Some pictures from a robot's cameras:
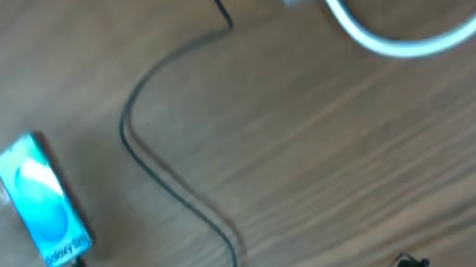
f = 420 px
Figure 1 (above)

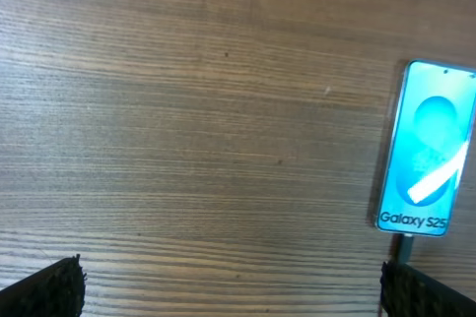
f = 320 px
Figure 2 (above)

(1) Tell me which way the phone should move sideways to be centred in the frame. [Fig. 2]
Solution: left
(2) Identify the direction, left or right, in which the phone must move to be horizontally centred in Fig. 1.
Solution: right
